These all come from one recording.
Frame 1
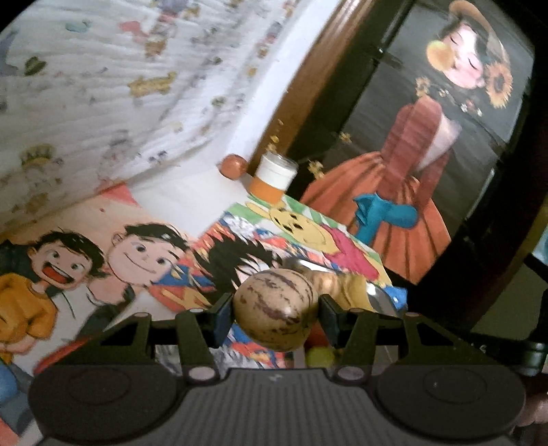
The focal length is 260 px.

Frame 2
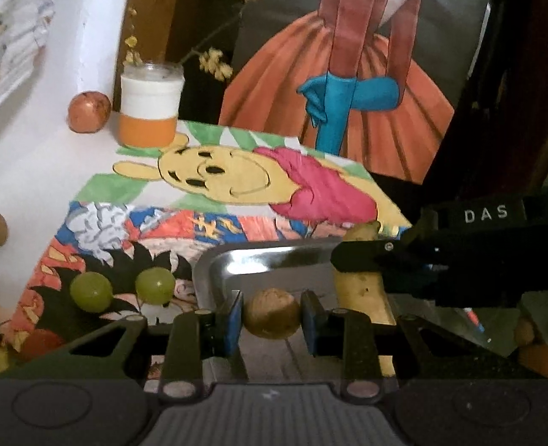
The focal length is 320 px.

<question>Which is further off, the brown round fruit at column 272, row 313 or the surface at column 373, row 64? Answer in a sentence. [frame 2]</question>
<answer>The surface at column 373, row 64 is the more distant one.</answer>
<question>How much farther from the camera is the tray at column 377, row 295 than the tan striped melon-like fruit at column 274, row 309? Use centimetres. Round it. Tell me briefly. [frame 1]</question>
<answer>28 cm, approximately.</answer>
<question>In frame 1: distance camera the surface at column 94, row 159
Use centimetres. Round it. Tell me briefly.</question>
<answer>Looks like 19 cm.</answer>
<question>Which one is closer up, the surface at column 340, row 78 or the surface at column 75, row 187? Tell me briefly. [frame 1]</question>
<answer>Going with the surface at column 75, row 187.</answer>
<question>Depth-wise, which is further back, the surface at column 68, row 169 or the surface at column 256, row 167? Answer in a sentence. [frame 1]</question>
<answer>I'd go with the surface at column 256, row 167.</answer>
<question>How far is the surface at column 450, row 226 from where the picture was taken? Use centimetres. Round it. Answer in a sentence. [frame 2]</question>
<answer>The camera is 12 cm from the surface at column 450, row 226.</answer>
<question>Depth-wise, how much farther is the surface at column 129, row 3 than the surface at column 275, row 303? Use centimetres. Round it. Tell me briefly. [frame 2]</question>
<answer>Around 21 cm, I think.</answer>
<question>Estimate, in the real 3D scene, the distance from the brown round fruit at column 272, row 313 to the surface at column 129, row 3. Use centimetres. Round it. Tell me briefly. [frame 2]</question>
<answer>Estimated: 47 cm.</answer>
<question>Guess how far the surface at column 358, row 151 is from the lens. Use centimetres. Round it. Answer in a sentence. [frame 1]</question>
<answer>I'd say 78 cm.</answer>
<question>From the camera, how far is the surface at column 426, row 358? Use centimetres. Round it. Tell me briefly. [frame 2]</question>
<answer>Estimated at 7 cm.</answer>
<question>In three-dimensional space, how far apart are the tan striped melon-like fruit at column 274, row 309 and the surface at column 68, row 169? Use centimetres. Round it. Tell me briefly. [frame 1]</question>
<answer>Best guess: 21 cm.</answer>
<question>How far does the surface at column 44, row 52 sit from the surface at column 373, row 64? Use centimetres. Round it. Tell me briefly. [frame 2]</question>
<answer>Close to 65 cm.</answer>
